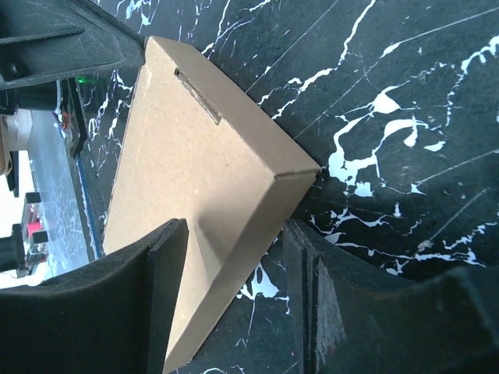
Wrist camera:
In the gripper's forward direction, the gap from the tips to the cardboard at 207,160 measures 2.4 cm.
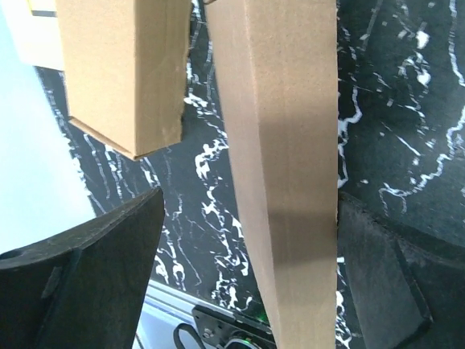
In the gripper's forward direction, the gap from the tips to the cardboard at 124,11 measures 13.1 cm.
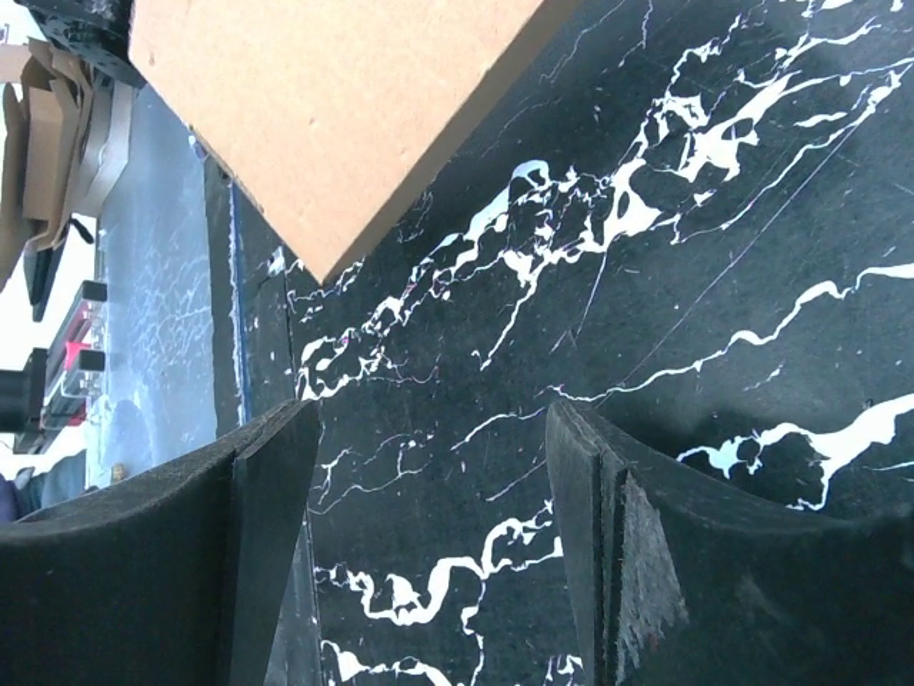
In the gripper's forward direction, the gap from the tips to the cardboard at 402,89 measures 11.1 cm.
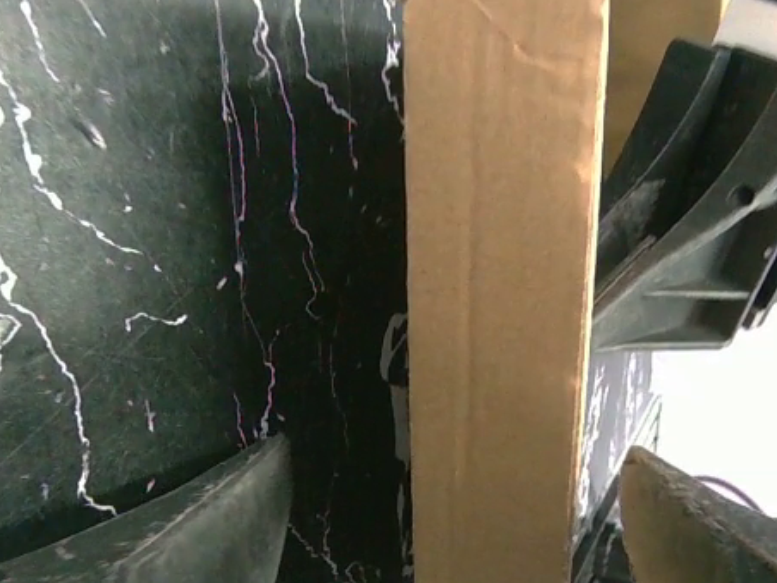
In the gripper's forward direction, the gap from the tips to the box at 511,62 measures 1.0 cm.
